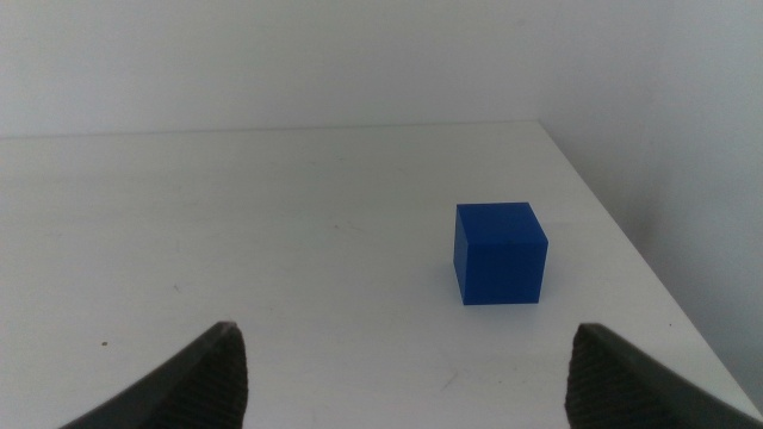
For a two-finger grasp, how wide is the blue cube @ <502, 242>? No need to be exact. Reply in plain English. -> The blue cube @ <502, 242> has a width of 6 cm.
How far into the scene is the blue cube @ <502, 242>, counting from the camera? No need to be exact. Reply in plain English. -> Measured from the camera, the blue cube @ <502, 242> is 34 cm away.
